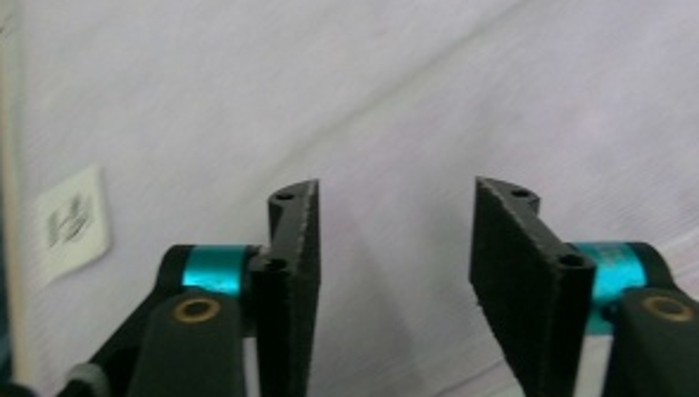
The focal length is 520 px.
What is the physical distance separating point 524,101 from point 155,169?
106mm

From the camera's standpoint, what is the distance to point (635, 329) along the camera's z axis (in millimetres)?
66

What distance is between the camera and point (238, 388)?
2.21 inches

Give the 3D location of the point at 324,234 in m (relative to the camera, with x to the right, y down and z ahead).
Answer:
(-0.006, 0.009, 0.131)

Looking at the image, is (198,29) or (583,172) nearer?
(583,172)

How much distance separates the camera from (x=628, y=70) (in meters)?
0.145

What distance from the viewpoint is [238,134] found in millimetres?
150

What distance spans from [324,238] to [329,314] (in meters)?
0.020

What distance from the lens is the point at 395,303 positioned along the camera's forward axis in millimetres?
120

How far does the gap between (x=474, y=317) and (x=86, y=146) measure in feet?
0.397

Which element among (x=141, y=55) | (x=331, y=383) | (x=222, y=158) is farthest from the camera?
(x=141, y=55)

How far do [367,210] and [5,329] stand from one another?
0.216 m

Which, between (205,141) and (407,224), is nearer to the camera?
(407,224)

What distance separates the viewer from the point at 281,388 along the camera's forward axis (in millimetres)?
75

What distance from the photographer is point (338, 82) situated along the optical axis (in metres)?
0.156

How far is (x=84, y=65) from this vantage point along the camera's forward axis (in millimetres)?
172

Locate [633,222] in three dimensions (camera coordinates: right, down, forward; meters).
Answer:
(0.068, 0.006, 0.124)

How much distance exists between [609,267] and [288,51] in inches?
4.70

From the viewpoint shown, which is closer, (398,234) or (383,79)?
(398,234)

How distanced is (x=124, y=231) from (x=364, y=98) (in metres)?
0.076

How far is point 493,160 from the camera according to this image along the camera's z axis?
0.446 ft

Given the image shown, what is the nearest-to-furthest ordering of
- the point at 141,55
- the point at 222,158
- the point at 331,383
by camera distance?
the point at 331,383 → the point at 222,158 → the point at 141,55

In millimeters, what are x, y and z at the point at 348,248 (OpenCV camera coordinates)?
(0, 12, 128)
